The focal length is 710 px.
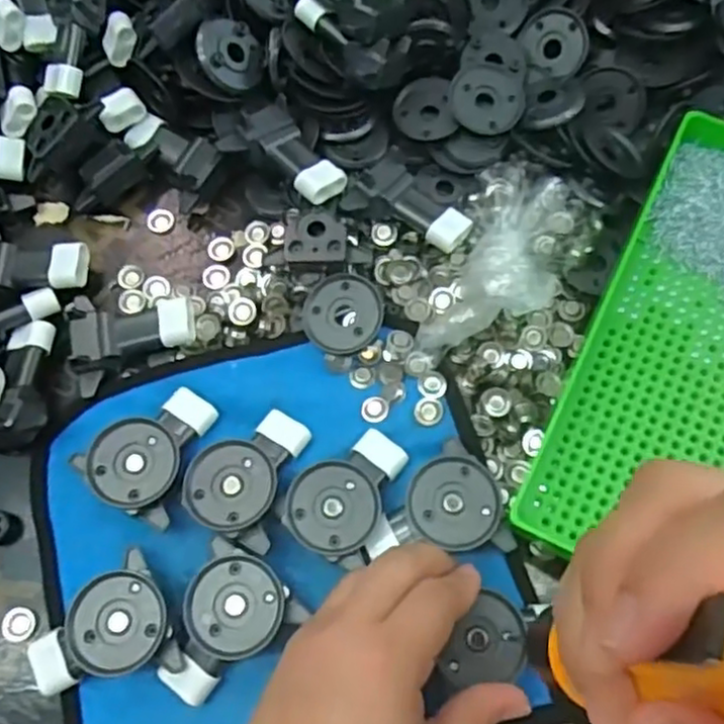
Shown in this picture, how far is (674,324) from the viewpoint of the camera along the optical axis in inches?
14.41

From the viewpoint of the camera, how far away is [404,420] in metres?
0.359

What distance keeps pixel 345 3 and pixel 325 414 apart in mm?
219

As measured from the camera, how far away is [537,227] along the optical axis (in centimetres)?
38.3

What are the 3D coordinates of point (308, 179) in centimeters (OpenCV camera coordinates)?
(-2.8, -9.7, 37.8)

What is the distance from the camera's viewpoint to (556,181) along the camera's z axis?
388 millimetres

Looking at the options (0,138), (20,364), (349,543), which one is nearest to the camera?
(349,543)

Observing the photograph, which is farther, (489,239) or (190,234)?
(190,234)

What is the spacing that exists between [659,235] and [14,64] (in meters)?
0.378

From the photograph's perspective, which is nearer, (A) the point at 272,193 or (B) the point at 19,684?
(B) the point at 19,684

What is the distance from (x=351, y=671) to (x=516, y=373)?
176mm

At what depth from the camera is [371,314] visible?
368mm

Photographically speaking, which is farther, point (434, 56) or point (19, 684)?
point (434, 56)

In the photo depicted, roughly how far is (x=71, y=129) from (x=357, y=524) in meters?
0.263

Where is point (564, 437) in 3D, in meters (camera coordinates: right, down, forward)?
(0.100, 0.037, 0.350)

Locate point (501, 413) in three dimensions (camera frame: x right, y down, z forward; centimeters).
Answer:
(7.1, 2.6, 36.2)

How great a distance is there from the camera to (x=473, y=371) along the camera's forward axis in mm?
367

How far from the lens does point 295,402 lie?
1.204 feet

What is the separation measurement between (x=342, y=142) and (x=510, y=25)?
0.410 ft

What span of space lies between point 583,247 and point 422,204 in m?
0.091

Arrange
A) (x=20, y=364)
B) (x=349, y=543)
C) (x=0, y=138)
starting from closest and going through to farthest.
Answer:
1. (x=349, y=543)
2. (x=20, y=364)
3. (x=0, y=138)

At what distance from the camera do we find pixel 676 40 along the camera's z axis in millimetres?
410

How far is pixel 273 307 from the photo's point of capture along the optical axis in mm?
385
